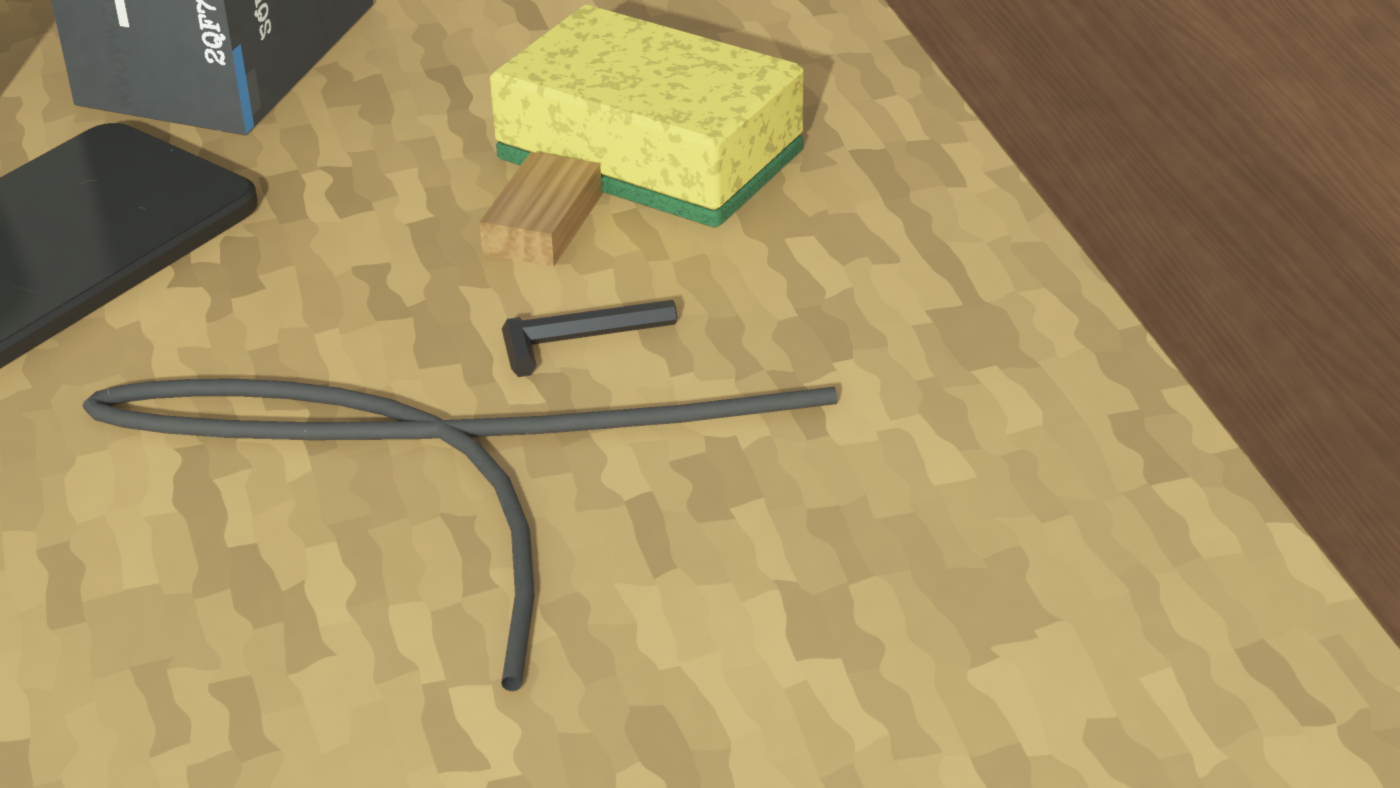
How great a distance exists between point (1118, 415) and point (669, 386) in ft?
0.41

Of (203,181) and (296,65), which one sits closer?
(203,181)

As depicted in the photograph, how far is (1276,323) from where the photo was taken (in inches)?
82.25

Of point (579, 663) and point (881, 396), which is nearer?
point (579, 663)

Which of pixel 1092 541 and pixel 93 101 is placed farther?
pixel 93 101

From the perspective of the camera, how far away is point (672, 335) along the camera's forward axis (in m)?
0.67

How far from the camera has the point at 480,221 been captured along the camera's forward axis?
2.307ft

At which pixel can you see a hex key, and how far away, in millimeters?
(579,327), 671 millimeters

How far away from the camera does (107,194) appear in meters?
0.73

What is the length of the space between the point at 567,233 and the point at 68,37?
0.19m

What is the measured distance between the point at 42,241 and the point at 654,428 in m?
0.21

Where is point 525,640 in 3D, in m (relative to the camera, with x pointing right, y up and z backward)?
(-0.043, -0.061, -0.568)

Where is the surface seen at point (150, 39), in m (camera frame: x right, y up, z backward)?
(-0.182, 0.117, -0.758)

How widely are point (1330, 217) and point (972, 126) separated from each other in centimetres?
155.3

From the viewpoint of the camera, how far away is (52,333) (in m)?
0.68

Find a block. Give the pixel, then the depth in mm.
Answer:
(541,209), 708 mm

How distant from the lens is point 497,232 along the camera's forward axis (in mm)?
703

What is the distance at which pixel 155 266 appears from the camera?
2.305ft

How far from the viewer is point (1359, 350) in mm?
2054
